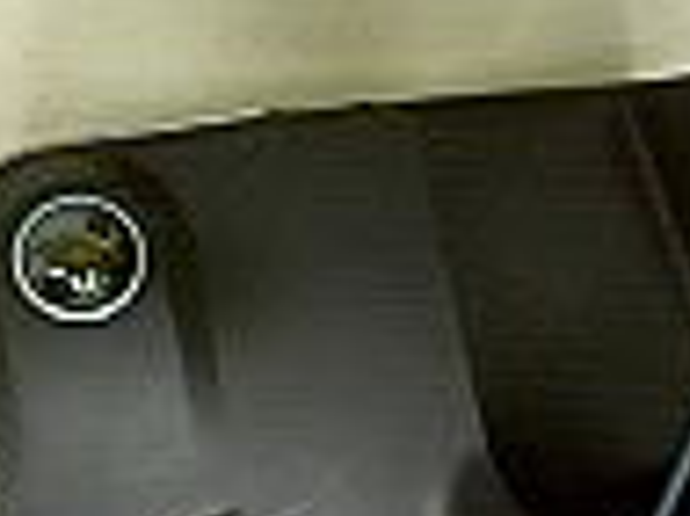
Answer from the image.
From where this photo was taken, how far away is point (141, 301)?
About 286 mm from the camera.
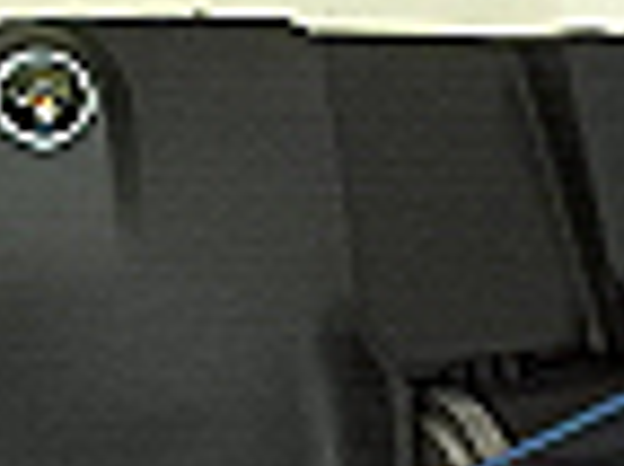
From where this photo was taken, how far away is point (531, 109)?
About 590 mm from the camera.
